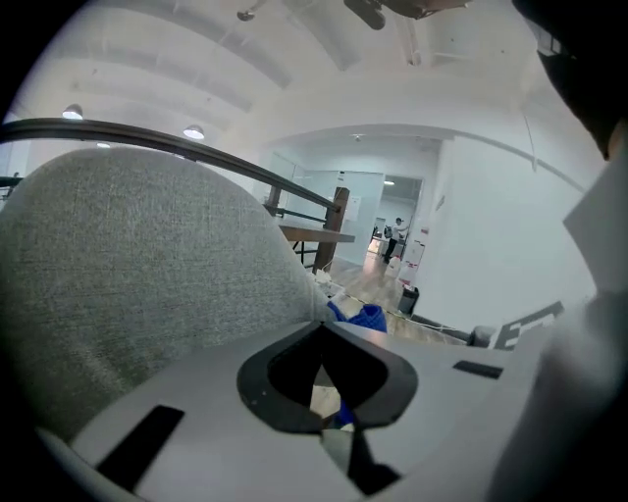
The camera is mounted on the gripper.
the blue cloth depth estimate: 12.7 centimeters.
